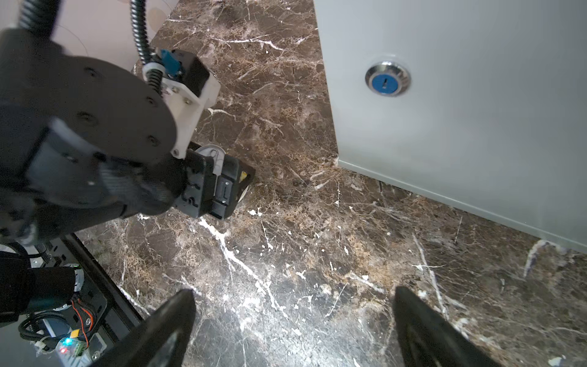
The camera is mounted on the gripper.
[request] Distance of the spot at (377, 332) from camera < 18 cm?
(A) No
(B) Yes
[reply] (A)
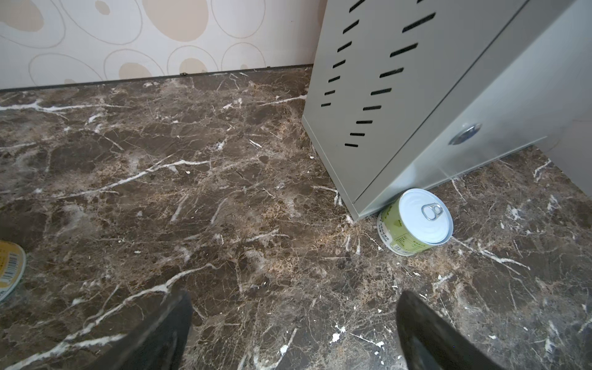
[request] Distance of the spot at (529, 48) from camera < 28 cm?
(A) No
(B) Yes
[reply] (B)
